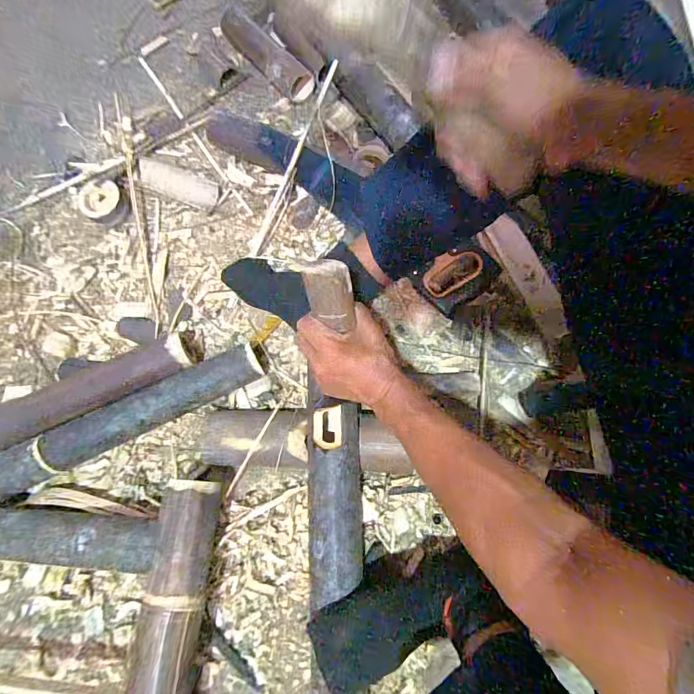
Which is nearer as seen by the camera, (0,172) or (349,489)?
(349,489)

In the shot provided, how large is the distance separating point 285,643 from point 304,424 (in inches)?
11.10

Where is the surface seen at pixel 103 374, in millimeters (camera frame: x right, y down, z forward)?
(-338, 38, 569)

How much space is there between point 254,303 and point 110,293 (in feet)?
0.847

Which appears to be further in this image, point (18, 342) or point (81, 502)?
point (18, 342)

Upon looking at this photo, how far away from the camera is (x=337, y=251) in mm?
680

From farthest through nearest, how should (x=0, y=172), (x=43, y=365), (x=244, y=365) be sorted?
1. (x=0, y=172)
2. (x=43, y=365)
3. (x=244, y=365)

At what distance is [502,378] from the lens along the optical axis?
62.1 centimetres

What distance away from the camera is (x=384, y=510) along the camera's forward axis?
572 mm

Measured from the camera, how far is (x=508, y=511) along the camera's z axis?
30.7cm

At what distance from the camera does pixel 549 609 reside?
0.248 meters

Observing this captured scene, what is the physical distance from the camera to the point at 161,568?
0.467 meters

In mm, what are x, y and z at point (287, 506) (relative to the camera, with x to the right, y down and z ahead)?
(-83, 224, 575)

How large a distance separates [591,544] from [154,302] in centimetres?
65.4

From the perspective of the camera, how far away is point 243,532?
562 mm

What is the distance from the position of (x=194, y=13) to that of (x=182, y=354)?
0.717 m

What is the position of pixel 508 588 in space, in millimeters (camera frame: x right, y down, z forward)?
(109, 163, 276)

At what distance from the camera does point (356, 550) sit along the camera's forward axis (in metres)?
0.489

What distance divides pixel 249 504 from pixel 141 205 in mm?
543

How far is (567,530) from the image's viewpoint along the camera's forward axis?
27.8 cm

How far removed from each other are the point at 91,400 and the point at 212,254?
0.297 meters

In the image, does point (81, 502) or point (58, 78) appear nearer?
point (81, 502)

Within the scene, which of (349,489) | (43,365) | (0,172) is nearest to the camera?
(349,489)
